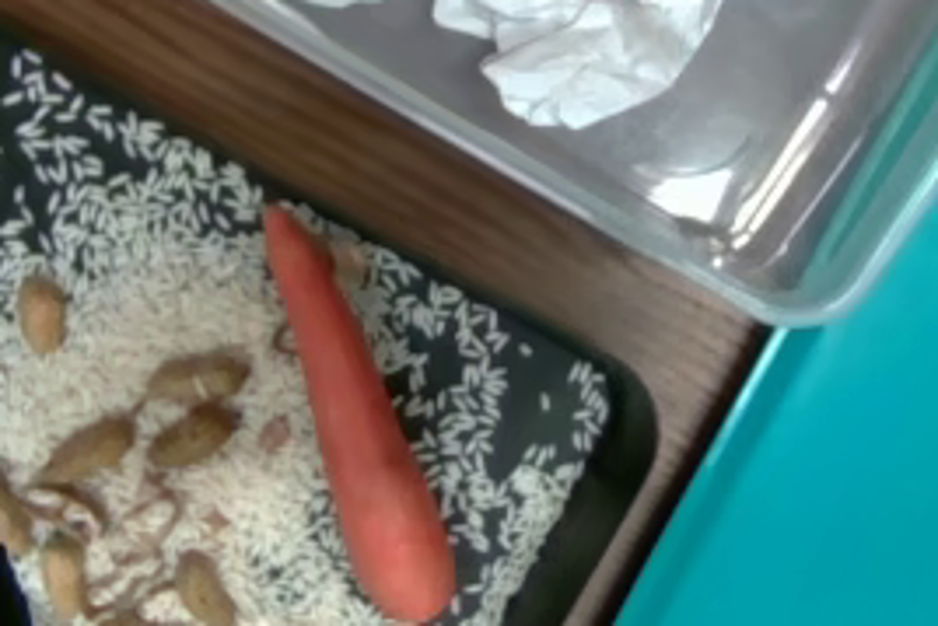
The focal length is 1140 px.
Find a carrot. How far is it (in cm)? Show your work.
Location: (393, 519)
Edge pixels: (313, 236), (418, 621)
Span in pixels = sqrt((418 - 313)**2 + (621 - 236)**2) = 399 px
Physical span ~ 11.7 cm
Depth = focal length * physical span / span in pixels = 1140 * 11.7 / 399 = 33.4 cm
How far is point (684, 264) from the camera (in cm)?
27.7
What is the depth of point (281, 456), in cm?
35.1
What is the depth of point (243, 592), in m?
0.351
